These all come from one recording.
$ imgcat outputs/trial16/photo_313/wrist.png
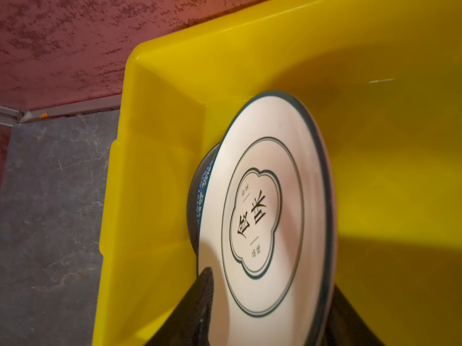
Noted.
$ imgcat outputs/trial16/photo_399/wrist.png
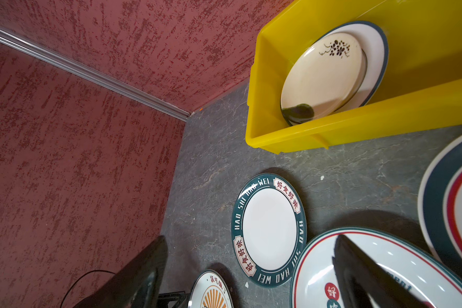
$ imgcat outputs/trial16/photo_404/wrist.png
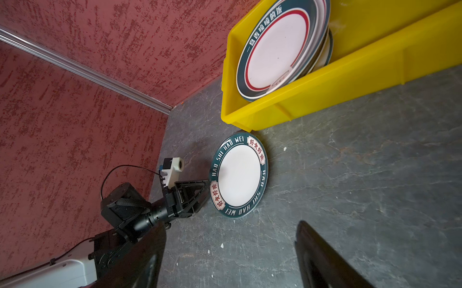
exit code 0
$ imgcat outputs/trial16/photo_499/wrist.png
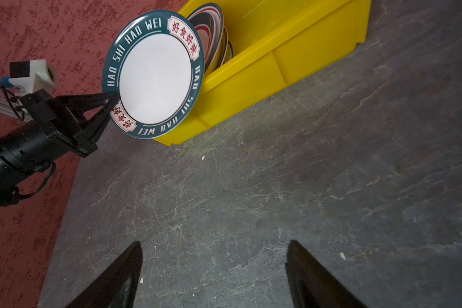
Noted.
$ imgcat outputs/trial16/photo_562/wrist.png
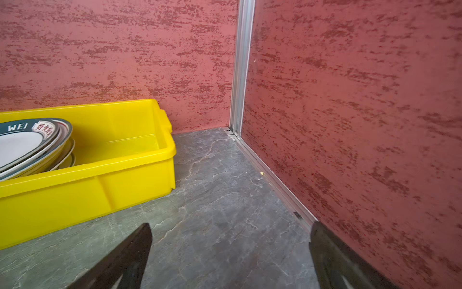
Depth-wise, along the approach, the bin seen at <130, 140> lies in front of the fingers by three hundred ten millimetres.
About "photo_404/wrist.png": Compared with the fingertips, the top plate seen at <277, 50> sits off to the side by ninety millimetres right.
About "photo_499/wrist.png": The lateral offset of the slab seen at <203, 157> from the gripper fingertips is eighteen millimetres left.
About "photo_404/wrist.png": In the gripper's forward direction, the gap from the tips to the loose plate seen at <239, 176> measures two hundred thirty-four millimetres.
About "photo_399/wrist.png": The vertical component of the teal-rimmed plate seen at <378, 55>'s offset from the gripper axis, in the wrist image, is eighty-five millimetres up.
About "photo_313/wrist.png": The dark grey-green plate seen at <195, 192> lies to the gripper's left.
